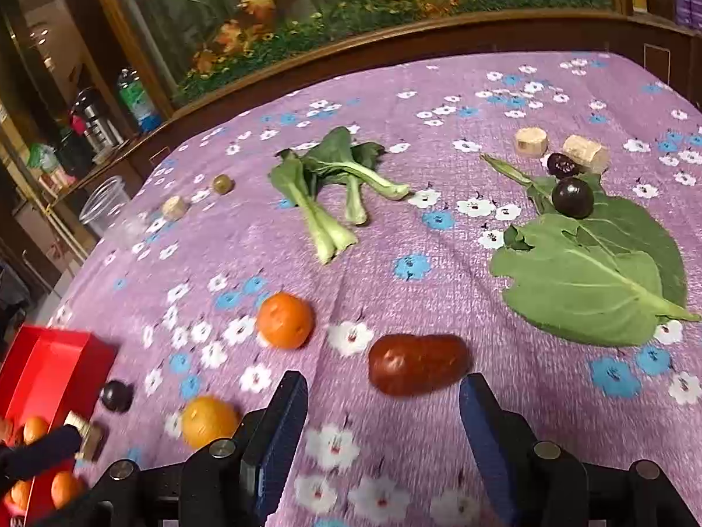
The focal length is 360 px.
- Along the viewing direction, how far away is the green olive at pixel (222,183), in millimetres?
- That's 378 mm.
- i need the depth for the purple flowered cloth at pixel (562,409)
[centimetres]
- Depth: 14 cm.
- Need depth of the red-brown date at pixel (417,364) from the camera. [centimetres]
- It's roughly 16 cm from the lens.
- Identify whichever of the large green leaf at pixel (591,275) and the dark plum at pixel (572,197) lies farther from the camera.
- The more distant is the dark plum.
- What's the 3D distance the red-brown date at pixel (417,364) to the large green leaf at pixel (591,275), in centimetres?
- I'd say 10 cm.
